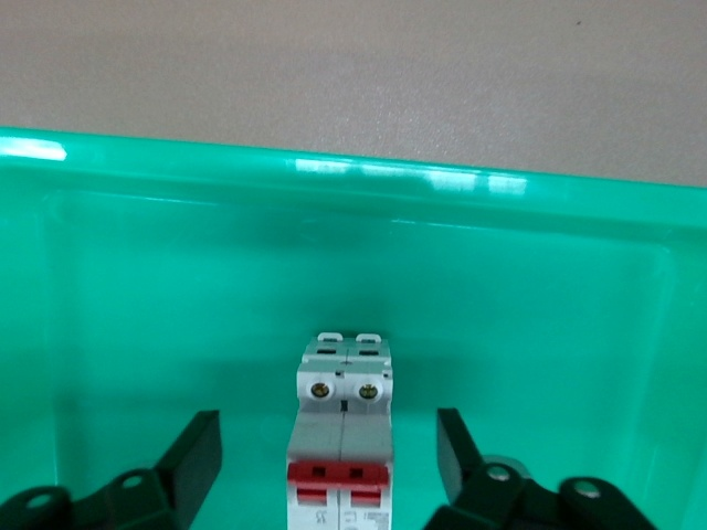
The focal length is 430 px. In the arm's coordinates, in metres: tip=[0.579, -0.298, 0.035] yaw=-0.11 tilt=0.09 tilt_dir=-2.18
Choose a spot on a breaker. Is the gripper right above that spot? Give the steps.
Breaker: at (339, 449)
Going straight down, the gripper lands at: (328, 422)
Gap right in the image ≈ 0.006 m
Gap up in the image ≈ 0.005 m, after correcting for the viewing angle (in raw pixels, the point is below the landing spot)
Image right, in the arm's axes = (cos(yaw), sin(yaw)) = (cos(-0.11), sin(-0.11)) = (0.994, -0.110)
Image up, in the arm's axes = (-sin(yaw), cos(yaw)) = (0.110, 0.994)
Move = gap right × image right + gap up × image up = 0.006 × (0.994, -0.110) + 0.005 × (0.110, 0.994) = (0.007, 0.004) m
Target = tip + move = (0.579, -0.298) + (0.007, 0.004) = (0.586, -0.294) m
Distance to move = √(0.007² + 0.004²) = 0.008 m
Lined up (within 0.02 m)? 0.008 < 0.02, so yes
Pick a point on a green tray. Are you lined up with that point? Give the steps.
Green tray: at (172, 271)
Going straight down, the gripper lands at: (328, 422)
Gap right in the image ≈ -0.074 m
Gap up in the image ≈ 0.051 m
Image right, in the arm's axes = (cos(yaw), sin(yaw)) = (cos(-0.11), sin(-0.11)) = (0.994, -0.110)
Image up, in the arm's axes = (-sin(yaw), cos(yaw)) = (0.110, 0.994)
Move = gap right × image right + gap up × image up = -0.074 × (0.994, -0.110) + 0.051 × (0.110, 0.994) = (-0.068, 0.059) m
Target = tip + move = (0.579, -0.298) + (-0.068, 0.059) = (0.511, -0.239) m
Distance to move = √((-0.068)² + 0.059²) = 0.090 m
Lined up (within 0.02 m)? 0.090 ≥ 0.02, so no
